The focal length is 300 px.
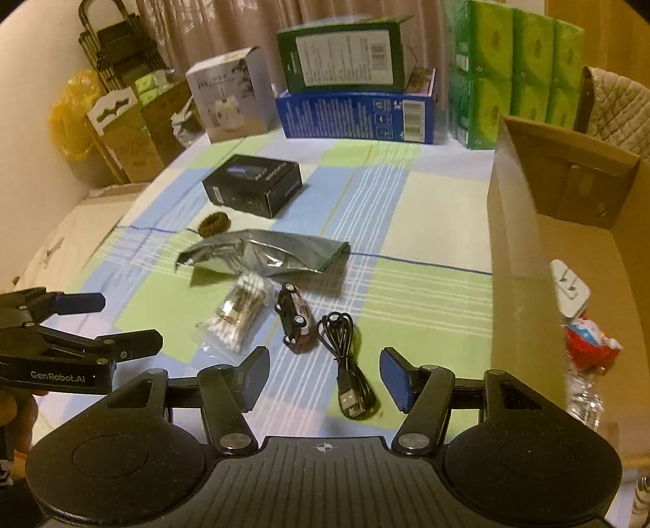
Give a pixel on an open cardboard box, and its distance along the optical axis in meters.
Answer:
[540, 243], 0.142 meters

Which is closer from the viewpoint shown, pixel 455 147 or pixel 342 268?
pixel 342 268

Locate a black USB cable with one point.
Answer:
(347,359)

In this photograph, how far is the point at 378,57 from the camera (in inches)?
14.33

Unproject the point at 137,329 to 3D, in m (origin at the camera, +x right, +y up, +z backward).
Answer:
(-0.224, -0.057, -0.316)

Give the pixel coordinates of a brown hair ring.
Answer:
(212, 224)

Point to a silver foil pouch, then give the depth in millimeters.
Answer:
(264, 253), 298 millimeters

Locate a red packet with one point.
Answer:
(586, 341)

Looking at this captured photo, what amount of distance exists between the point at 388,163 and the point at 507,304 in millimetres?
303

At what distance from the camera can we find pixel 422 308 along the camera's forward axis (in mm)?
280

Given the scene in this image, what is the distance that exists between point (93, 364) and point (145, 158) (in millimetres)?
1266

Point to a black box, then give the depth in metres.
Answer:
(252,187), 0.373 metres

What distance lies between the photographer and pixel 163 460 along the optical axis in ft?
0.15

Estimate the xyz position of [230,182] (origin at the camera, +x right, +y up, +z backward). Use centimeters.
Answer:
(-12.7, 13.8, -39.1)

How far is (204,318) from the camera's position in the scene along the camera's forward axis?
0.31m

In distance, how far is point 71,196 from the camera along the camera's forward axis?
1.23 m

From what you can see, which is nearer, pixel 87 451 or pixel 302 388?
pixel 87 451

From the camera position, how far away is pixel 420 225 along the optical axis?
1.134ft

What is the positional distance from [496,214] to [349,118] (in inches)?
12.28

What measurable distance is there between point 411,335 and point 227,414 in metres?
0.22

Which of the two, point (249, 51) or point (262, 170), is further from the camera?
point (249, 51)

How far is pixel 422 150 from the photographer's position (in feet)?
1.46

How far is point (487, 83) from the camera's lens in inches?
13.51
